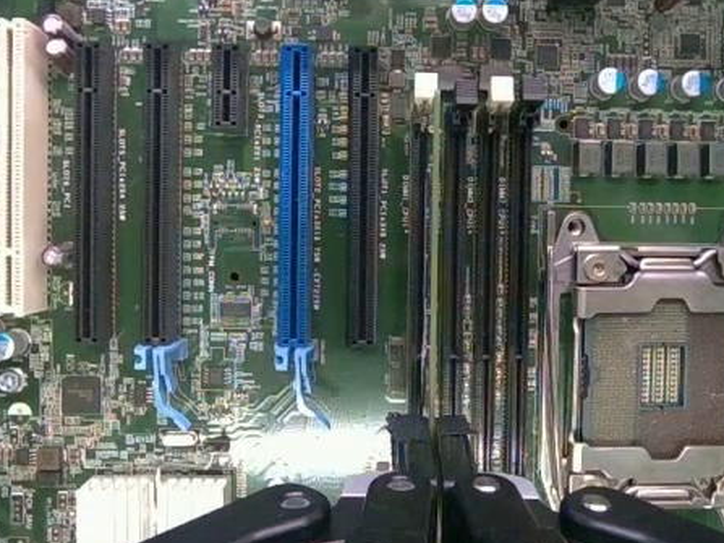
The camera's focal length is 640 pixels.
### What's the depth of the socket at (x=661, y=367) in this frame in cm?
around 19.9 centimeters

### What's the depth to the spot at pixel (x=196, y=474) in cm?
around 20.8 centimeters

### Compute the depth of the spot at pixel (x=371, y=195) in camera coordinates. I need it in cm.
around 19.9 centimeters

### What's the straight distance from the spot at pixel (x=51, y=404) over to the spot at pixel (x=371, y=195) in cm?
around 12.0 centimeters

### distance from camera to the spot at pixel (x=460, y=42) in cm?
around 19.6 centimeters

